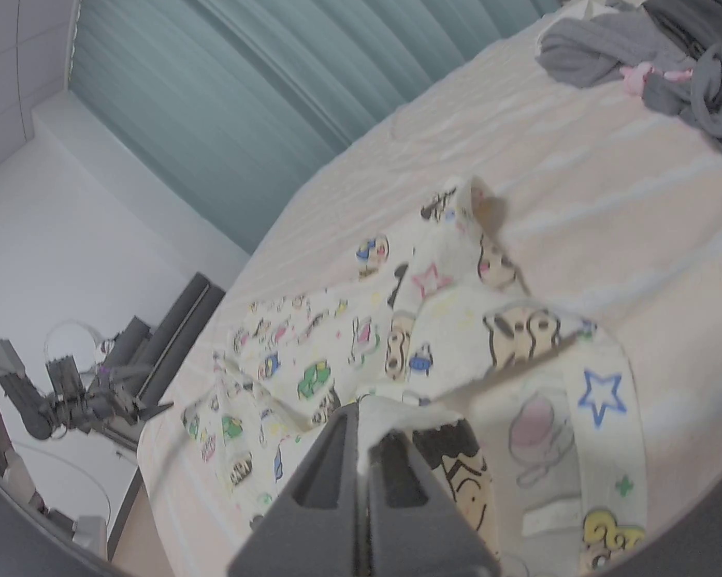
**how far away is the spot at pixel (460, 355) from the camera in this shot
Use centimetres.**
13.4

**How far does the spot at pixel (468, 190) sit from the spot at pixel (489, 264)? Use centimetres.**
7.0

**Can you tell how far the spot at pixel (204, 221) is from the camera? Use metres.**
2.261

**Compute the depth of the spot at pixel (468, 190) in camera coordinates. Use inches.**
8.0

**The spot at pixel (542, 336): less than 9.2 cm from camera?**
No

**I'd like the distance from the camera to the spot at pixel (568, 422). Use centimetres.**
10.2

